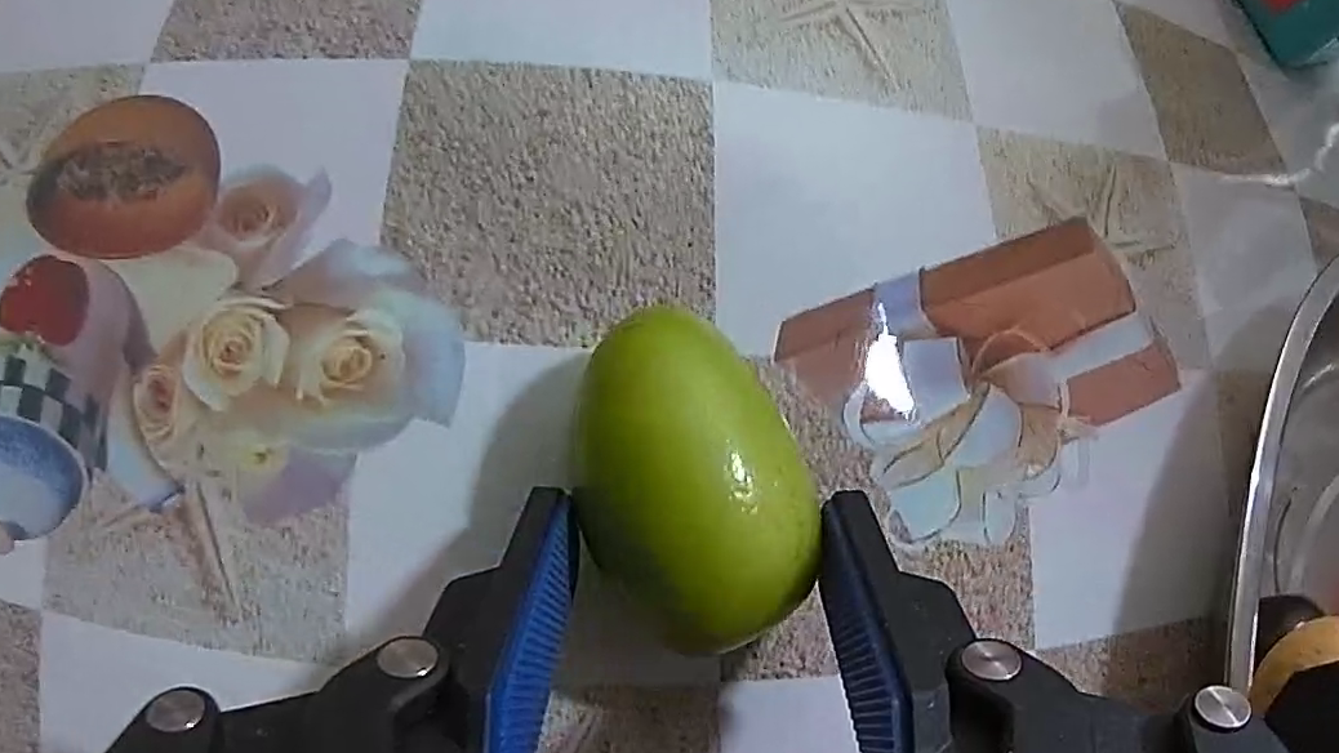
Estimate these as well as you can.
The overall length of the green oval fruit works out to 51 mm.
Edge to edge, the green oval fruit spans 35 mm.
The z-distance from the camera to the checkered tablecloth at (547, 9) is 170 mm.
